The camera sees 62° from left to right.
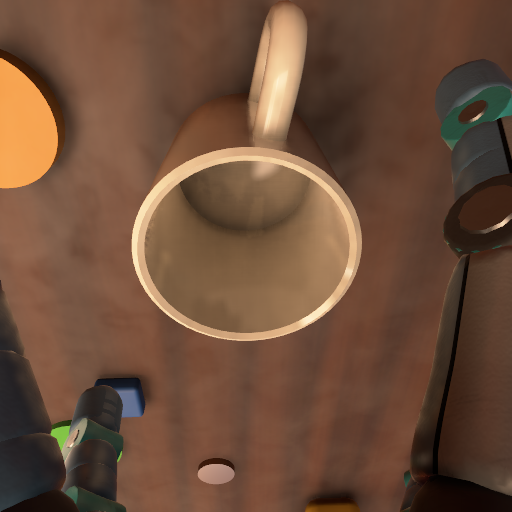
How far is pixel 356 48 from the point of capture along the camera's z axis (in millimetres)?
181

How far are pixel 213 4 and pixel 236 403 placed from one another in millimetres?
248

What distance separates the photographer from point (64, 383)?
28.9 centimetres

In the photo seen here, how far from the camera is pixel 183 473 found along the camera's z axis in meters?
0.354

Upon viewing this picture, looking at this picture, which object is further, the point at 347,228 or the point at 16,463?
the point at 347,228

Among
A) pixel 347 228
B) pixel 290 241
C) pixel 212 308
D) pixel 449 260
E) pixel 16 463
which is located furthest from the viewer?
pixel 449 260

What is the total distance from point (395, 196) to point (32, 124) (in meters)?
0.175

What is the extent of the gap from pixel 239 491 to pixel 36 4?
1.231ft

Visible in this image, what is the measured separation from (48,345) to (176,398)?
0.093 m

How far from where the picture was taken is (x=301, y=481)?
368 mm

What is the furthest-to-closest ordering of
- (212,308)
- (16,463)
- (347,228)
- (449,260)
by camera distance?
(449,260), (212,308), (347,228), (16,463)

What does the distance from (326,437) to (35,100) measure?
29.8 centimetres

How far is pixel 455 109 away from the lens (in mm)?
86

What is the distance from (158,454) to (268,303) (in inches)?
9.09

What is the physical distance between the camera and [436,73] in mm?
188

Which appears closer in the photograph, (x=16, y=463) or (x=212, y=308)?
(x=16, y=463)

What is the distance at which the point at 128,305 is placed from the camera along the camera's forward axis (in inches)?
9.98

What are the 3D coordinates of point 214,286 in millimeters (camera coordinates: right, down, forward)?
(-17, 13, 179)

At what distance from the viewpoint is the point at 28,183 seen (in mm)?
198

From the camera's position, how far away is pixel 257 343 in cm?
27.5

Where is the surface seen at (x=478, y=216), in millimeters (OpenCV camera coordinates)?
(33, -6, 62)

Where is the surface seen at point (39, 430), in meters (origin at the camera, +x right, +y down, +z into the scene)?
(-0.024, 0.020, 0.048)
